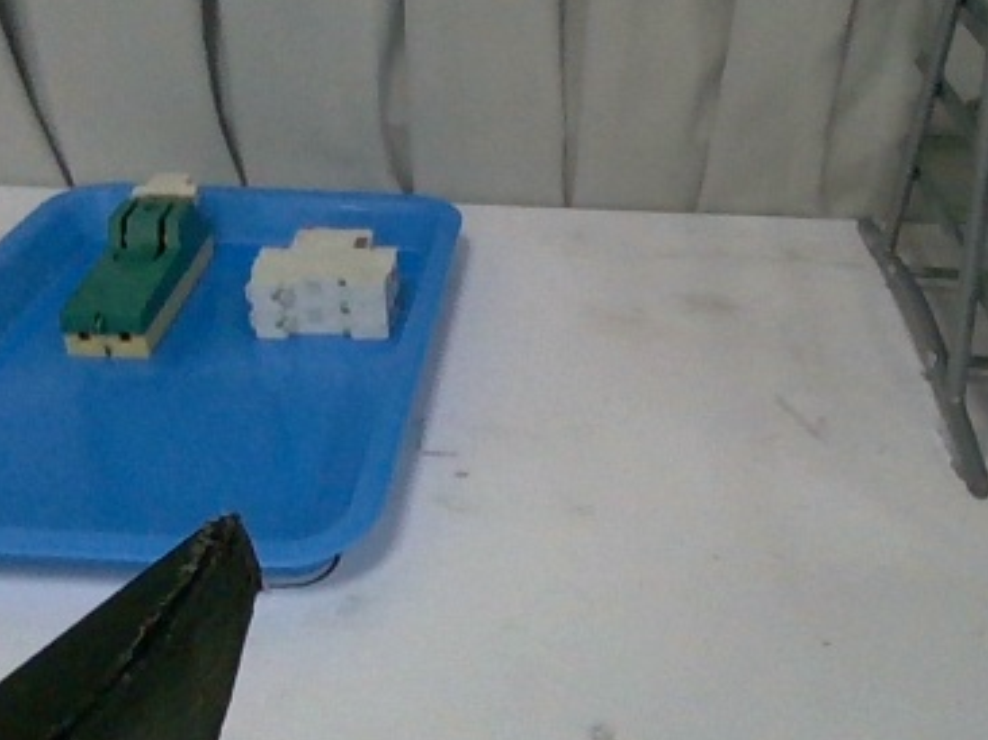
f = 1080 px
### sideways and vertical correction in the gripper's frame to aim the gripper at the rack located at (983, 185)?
right: 17.7 cm; down: 12.8 cm

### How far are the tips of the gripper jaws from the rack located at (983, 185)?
43.4 cm

